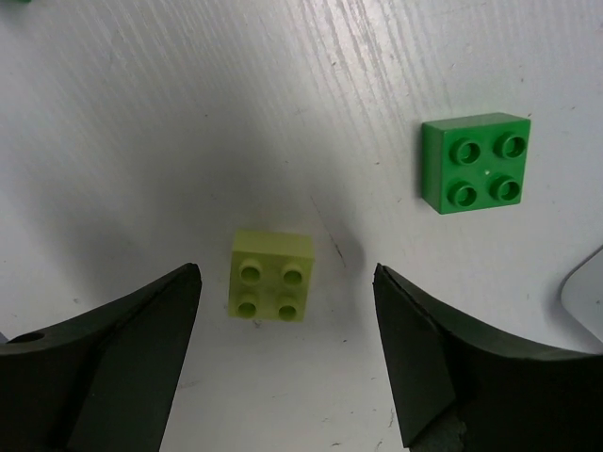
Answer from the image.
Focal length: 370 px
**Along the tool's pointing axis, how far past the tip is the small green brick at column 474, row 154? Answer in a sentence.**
The forward distance from the fingertips along the tool axis to the small green brick at column 474, row 154 is 21 mm.

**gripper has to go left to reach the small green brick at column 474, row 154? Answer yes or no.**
no

